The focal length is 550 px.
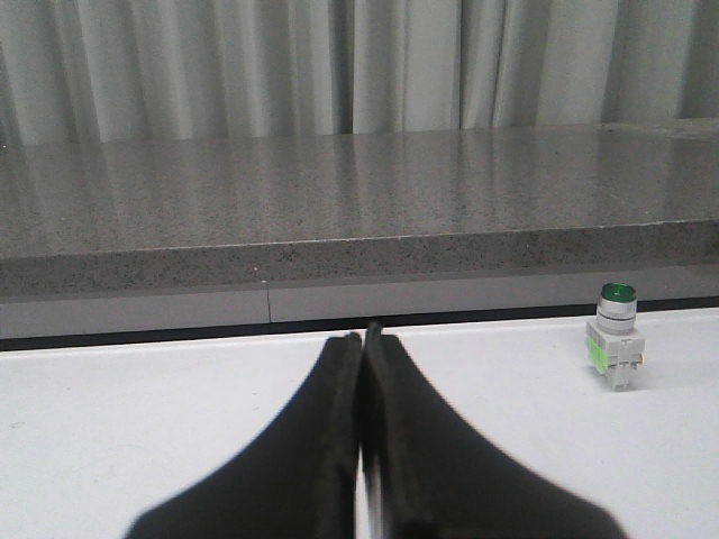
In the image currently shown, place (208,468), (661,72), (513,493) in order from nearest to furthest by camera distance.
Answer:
(513,493) < (208,468) < (661,72)

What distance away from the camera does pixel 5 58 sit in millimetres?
1003

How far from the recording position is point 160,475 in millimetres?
375

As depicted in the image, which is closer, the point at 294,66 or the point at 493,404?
the point at 493,404

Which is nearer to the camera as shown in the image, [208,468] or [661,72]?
[208,468]

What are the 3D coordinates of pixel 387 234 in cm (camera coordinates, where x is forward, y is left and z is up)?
(52.4, -2.5, 1.0)

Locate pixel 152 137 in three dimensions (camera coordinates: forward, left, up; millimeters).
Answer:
(1101, 414, 213)

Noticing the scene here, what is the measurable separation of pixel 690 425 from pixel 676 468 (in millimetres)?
49

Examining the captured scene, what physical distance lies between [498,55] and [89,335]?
2.827ft

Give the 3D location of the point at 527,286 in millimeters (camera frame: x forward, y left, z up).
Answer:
(547, -165, -42)

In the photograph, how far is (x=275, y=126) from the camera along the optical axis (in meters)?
1.084

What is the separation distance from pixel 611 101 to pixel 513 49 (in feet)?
0.850

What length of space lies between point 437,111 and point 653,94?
17.82 inches

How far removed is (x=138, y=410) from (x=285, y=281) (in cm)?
16.8

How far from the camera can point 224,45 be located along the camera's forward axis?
1029 mm

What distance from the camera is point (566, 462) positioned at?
36.9 cm

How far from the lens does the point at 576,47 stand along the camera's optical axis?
3.552ft

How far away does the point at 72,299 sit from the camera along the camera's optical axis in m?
0.526

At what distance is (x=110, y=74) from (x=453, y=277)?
32.31 inches

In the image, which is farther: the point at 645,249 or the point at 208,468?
the point at 645,249

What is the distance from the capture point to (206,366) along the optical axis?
49.9cm

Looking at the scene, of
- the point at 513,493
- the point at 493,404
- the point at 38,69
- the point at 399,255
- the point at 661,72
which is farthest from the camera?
the point at 661,72

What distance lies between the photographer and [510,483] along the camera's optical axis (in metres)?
0.066
